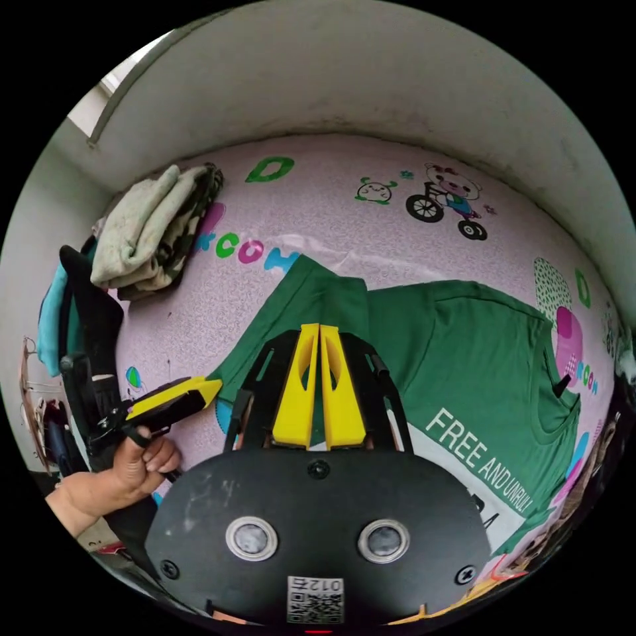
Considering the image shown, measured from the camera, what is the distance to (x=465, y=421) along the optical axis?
0.163 m

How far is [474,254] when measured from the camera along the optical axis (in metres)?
0.200

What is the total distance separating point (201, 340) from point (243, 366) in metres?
0.093

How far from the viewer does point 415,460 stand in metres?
0.044

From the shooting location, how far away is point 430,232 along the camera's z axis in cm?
21.9

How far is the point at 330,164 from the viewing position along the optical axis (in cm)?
28.0

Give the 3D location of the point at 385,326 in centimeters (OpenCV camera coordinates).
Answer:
(7.5, 0.2, 19.9)

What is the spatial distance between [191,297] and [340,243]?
0.255m

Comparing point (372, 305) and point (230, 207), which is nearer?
point (372, 305)

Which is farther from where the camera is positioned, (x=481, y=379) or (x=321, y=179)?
(x=321, y=179)

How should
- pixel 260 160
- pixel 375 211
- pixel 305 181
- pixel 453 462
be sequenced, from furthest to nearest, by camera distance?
pixel 260 160, pixel 305 181, pixel 375 211, pixel 453 462

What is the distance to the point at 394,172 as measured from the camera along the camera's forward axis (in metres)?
0.251

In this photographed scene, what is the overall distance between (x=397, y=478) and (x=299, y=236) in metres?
0.279

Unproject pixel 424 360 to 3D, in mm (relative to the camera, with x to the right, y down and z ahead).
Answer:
(116, 39, 184)

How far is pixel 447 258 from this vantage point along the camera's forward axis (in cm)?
20.7

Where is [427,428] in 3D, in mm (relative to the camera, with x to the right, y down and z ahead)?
(124, 118, 171)

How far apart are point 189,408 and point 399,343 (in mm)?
259

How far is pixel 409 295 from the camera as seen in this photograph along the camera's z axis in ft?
0.666

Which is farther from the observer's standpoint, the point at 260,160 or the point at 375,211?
the point at 260,160

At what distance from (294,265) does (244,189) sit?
241mm

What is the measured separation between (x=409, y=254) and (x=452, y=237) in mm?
83

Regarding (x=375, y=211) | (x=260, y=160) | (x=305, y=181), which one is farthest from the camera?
(x=260, y=160)

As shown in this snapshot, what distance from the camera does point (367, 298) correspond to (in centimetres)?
20.9
